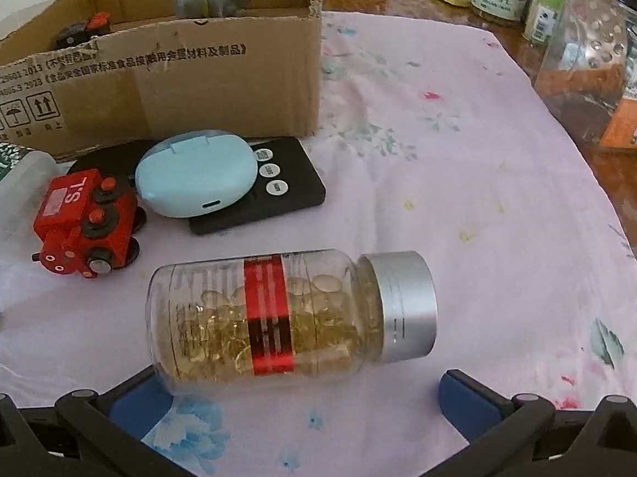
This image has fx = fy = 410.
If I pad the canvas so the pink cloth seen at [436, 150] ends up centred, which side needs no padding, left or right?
Left.
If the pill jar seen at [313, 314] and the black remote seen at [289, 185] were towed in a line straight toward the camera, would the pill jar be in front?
Yes.
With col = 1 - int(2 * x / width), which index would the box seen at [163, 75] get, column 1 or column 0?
Column 1.
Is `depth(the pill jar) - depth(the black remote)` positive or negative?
Negative.
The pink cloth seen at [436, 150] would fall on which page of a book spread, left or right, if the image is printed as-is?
Right.
